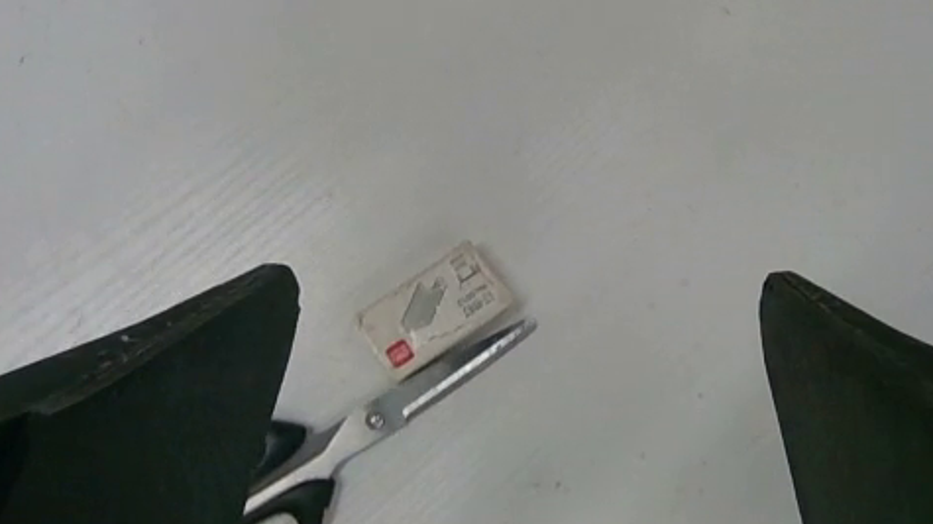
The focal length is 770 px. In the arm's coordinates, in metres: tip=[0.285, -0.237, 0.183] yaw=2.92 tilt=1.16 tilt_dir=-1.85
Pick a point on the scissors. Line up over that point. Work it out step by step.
Scissors: pixel (380, 426)
Spot straight below the gripper: (483, 348)
Offset right in the image ≈ -0.038 m
Offset up in the image ≈ -0.030 m
Image right, in the arm's axes = (cos(yaw), sin(yaw)) = (cos(2.92), sin(2.92)) = (-0.976, 0.220)
Image up, in the arm's axes = (-sin(yaw), cos(yaw)) = (-0.220, -0.976)
Move = offset right * image right + offset up * image up = -0.038 * (-0.976, 0.220) + (-0.030) * (-0.220, -0.976) = (0.044, 0.021) m
New position = tip + move = (0.285, -0.237) + (0.044, 0.021) = (0.329, -0.216) m
Length of the move = sqrt(0.044^2 + 0.021^2) = 0.049 m
Lined up to begin with (within 0.02 m)? 0.049 >= 0.02, so no
